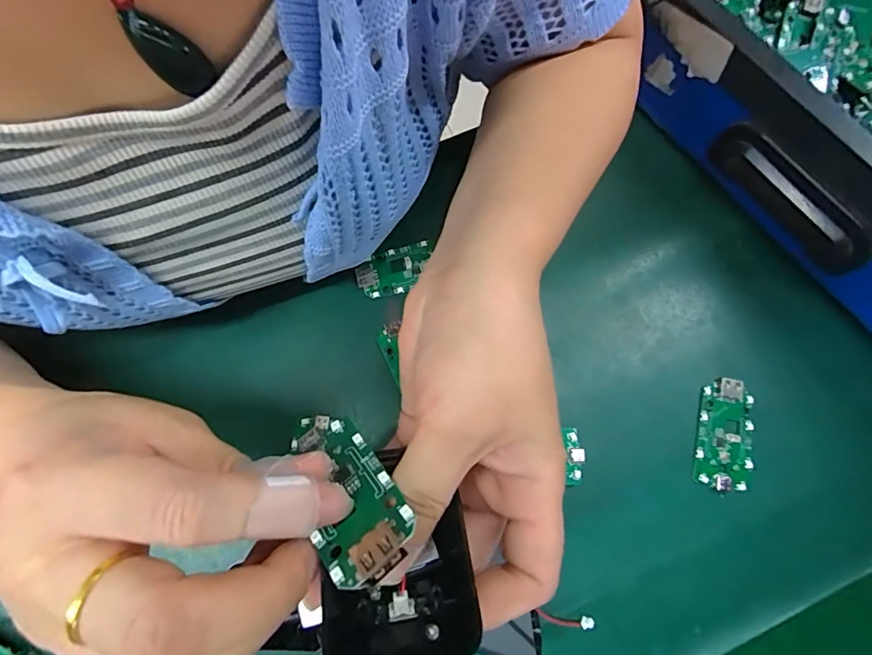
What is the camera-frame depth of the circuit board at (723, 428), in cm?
27.2
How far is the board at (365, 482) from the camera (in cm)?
15.2
